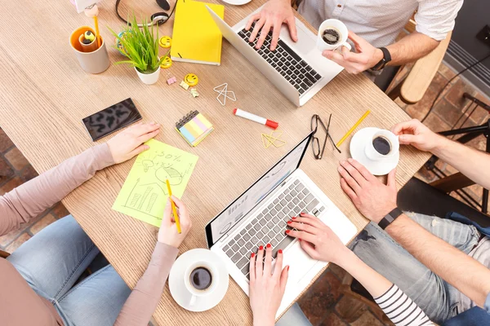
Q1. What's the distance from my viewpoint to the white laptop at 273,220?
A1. 4.1 feet

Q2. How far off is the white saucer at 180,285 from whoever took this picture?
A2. 3.8 feet

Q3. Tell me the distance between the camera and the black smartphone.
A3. 4.3 feet

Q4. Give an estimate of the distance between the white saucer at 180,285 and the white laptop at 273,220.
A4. 0.9 feet

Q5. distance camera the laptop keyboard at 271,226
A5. 4.1 feet

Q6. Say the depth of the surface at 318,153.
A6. 4.3 feet

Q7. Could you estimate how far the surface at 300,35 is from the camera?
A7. 4.7 feet

